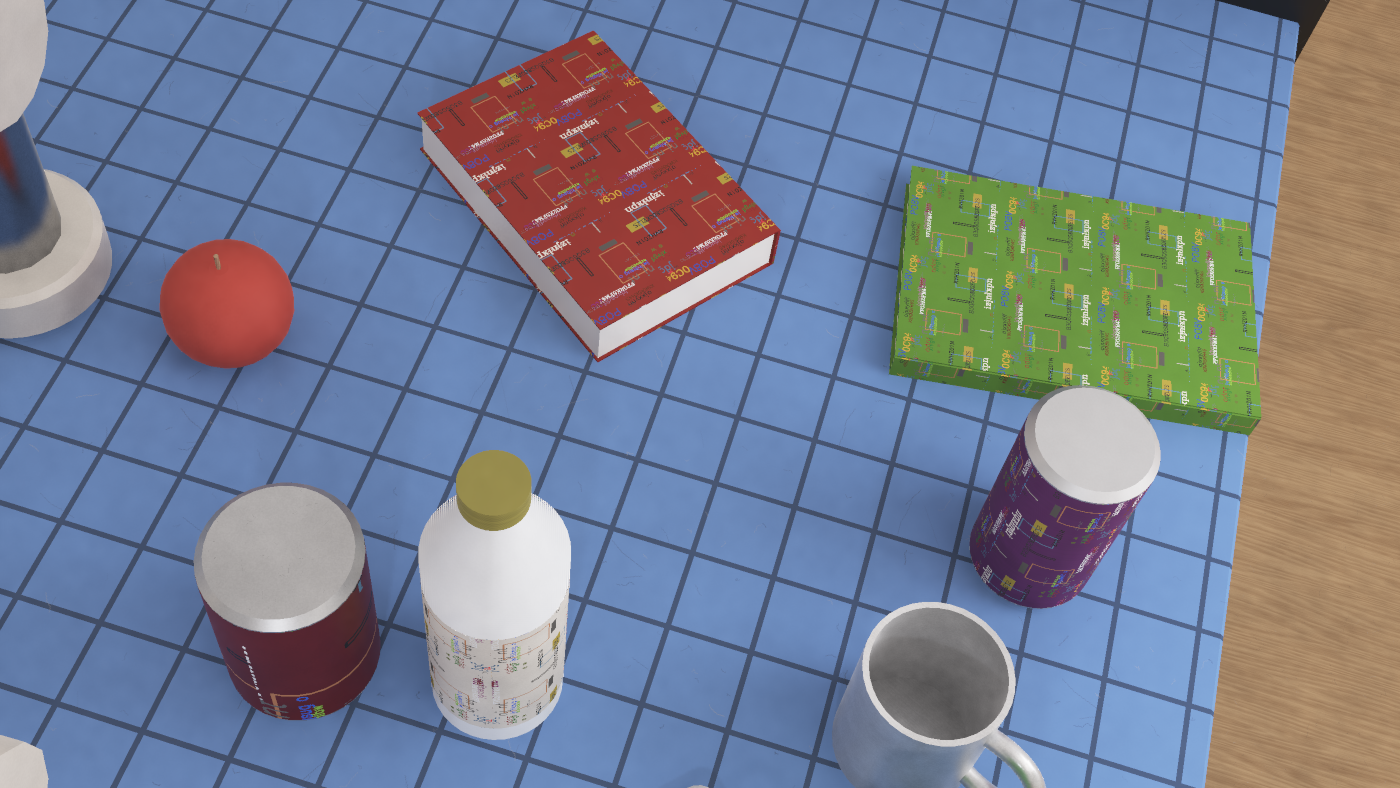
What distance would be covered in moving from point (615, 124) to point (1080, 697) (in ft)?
1.384

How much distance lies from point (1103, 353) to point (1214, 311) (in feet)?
0.259

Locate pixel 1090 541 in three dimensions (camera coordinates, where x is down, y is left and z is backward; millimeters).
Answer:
(72, -190, -805)

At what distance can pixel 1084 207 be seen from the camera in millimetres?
1003

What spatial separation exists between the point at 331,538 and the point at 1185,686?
0.441 meters

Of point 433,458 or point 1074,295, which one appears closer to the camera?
point 433,458

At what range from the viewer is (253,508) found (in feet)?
2.422

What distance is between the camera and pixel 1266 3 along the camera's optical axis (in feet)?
3.707

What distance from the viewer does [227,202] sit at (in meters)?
0.966

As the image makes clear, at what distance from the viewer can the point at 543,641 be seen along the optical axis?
73.0 cm

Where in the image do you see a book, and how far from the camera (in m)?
(1076,299), 0.964 m

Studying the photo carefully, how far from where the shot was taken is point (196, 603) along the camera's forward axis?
0.829 metres

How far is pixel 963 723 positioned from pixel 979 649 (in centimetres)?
6.5

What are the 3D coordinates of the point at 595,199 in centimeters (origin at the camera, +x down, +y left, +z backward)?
(-11.2, 6.0, -95.1)

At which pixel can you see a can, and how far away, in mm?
(1063, 495), 775 mm

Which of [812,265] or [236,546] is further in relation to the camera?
[812,265]

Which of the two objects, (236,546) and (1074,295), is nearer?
(236,546)

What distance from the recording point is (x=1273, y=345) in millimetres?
1805

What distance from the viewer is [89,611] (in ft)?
2.694
